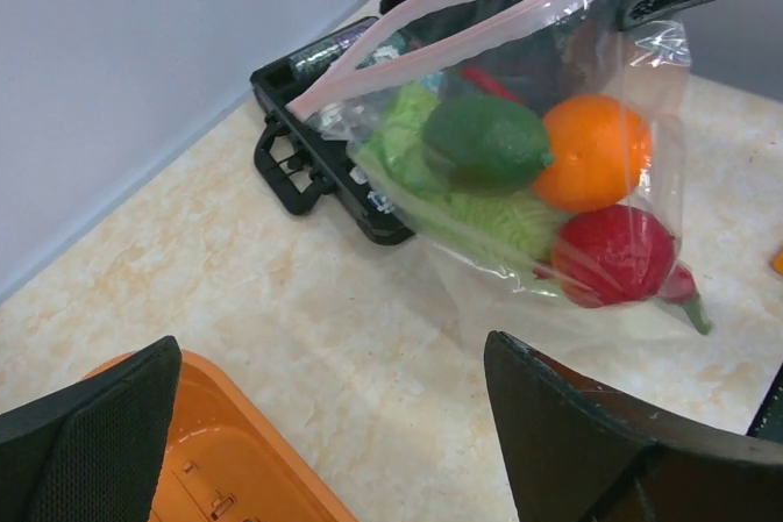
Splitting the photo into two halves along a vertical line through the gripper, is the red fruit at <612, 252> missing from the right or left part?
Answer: left
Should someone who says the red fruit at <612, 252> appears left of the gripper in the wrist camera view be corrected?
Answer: yes
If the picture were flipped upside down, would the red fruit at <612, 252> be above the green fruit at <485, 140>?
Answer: yes
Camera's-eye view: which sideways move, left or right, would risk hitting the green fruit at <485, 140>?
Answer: right
